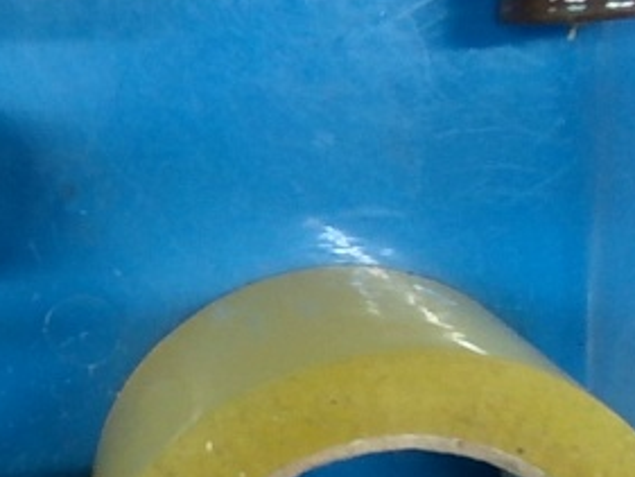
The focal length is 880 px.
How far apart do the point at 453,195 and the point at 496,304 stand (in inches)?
1.03

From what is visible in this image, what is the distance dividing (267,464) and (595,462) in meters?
0.054

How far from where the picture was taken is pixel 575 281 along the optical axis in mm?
196

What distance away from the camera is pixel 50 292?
173mm

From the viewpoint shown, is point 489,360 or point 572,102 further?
point 572,102

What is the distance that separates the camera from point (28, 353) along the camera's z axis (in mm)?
176

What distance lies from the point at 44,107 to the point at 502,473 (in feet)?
0.419

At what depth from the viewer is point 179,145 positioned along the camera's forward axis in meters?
0.172

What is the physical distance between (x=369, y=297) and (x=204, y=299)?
36 millimetres

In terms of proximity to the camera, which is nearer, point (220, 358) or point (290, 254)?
point (220, 358)

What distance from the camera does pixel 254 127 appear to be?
0.174 meters

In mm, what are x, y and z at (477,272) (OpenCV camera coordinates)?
(33, 7, 191)

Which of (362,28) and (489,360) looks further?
(362,28)

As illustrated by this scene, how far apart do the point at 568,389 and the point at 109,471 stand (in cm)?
8.0

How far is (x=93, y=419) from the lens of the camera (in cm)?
18.2

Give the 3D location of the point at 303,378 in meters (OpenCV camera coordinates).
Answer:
(-0.003, 0.022, 0.139)

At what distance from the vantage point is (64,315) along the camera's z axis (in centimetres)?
17.5

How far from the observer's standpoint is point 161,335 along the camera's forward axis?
181 millimetres

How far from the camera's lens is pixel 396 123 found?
0.179 m

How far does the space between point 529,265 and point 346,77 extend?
0.056 m

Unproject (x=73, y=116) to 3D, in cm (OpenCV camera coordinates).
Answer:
(-4.7, -2.4, 16.6)
